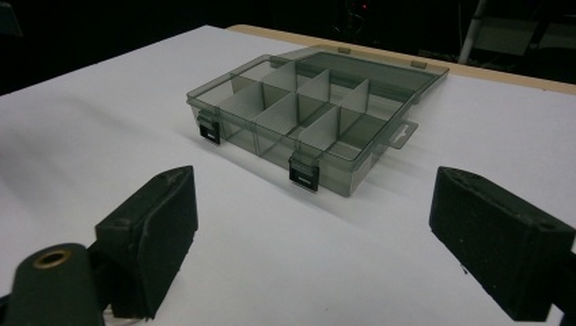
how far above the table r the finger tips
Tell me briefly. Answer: To bring its tips level with the table, the hand must descend 4.0 inches.
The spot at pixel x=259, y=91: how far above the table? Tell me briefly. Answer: Measured up from the table, the spot at pixel x=259, y=91 is at 1.2 inches.
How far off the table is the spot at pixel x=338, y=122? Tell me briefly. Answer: Relative to the table, the height of the spot at pixel x=338, y=122 is 0.9 inches.
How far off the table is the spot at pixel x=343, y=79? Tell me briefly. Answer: The spot at pixel x=343, y=79 is 1.2 inches above the table.
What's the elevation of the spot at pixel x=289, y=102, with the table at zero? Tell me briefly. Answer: Measured up from the table, the spot at pixel x=289, y=102 is at 1.4 inches.
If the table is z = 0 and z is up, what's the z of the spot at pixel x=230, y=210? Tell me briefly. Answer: The spot at pixel x=230, y=210 is 0.0 inches above the table.
